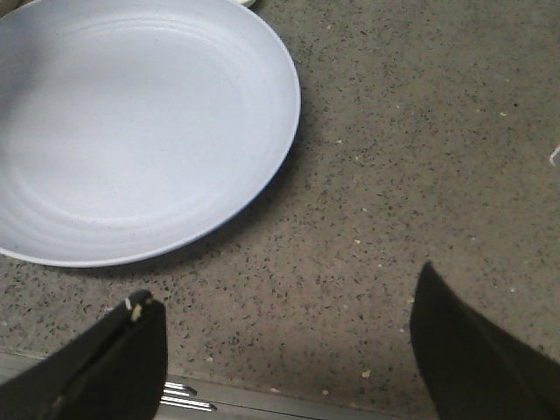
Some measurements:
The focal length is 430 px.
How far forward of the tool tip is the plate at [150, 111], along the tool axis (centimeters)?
In the pointing direction, the distance still to close between the jaws and the plate is 20.3 cm.

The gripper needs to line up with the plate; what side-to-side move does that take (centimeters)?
To line the gripper up with the plate, it needs to move 9.2 cm left.

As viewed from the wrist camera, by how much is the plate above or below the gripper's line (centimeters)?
In gripper coordinates, the vertical delta from the gripper's pointing axis to the plate is 2.3 cm up.

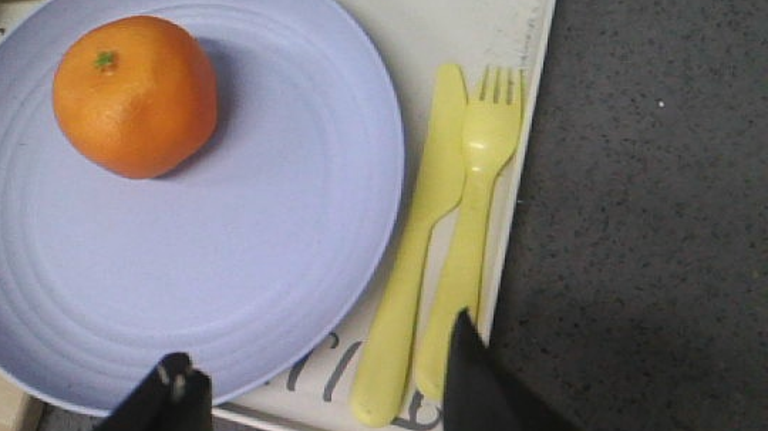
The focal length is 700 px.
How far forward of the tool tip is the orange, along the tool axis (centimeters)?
In the pointing direction, the distance still to close between the jaws and the orange is 19.2 cm.

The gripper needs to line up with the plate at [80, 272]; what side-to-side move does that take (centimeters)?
To line the gripper up with the plate, it needs to move 11.4 cm left.

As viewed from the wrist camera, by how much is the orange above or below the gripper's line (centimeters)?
In gripper coordinates, the vertical delta from the gripper's pointing axis to the orange is 1.6 cm up.

